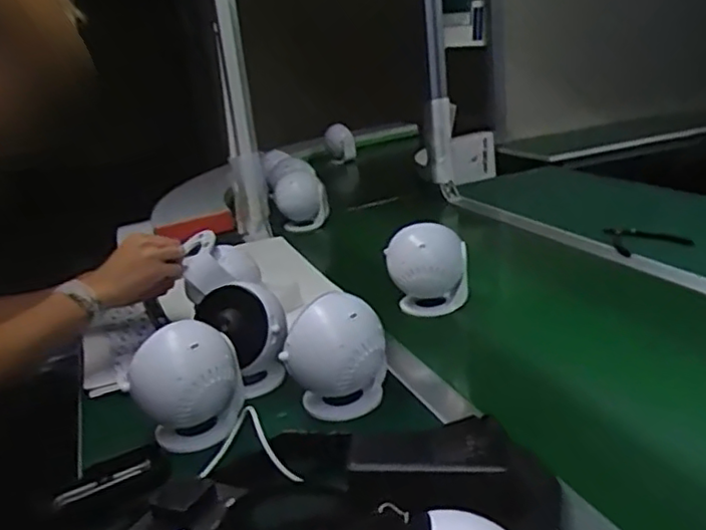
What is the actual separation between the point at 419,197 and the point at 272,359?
93.9 centimetres

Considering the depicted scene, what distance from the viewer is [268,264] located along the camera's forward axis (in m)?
1.324

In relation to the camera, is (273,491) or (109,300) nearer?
(273,491)

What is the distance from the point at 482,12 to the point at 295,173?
3.532 ft

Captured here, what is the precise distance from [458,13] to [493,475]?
6.471ft

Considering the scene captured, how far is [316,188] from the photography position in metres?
1.455

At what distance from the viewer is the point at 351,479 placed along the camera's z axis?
0.539 m

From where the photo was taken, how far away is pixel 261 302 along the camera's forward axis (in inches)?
29.49

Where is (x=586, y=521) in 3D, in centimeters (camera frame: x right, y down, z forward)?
(17.8, 19.5, 50.7)

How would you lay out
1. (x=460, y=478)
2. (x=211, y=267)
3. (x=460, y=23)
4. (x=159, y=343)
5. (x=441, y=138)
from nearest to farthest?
1. (x=460, y=478)
2. (x=159, y=343)
3. (x=211, y=267)
4. (x=441, y=138)
5. (x=460, y=23)

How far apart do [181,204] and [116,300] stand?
34.30 inches

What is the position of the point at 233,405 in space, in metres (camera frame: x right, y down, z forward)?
(-0.127, 0.148, 0.706)

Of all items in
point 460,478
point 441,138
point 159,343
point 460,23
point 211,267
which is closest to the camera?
point 460,478

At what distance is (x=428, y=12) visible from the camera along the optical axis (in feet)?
4.788

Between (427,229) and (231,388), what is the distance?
36.4cm

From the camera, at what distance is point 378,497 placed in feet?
1.713

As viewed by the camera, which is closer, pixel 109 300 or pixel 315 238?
pixel 109 300

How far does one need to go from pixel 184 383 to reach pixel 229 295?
0.141 metres

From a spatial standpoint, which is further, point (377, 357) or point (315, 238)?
point (315, 238)

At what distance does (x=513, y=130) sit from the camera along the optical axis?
254.2 cm

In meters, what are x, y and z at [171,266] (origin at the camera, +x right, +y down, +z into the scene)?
(-0.245, 0.002, 0.898)

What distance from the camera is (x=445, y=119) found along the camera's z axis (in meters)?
1.517

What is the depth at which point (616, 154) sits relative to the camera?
6.955ft
